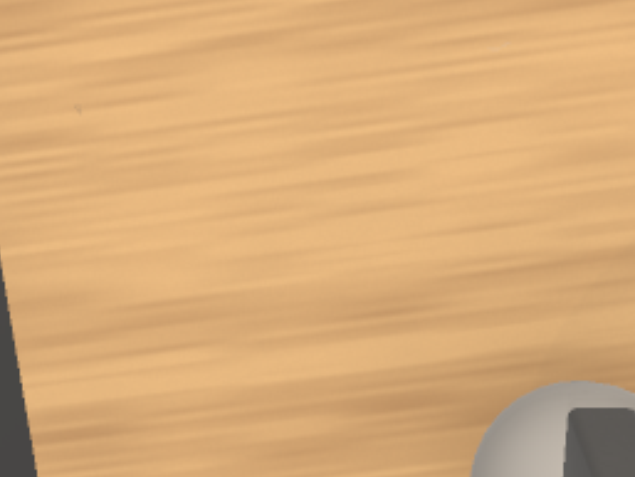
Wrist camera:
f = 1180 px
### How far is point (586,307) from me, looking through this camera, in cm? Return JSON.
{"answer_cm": 22.4}

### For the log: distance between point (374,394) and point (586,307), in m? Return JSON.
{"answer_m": 0.043}

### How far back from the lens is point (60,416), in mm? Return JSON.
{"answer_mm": 227}

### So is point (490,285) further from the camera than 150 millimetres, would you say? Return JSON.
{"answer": true}

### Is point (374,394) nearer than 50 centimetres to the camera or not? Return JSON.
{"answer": true}

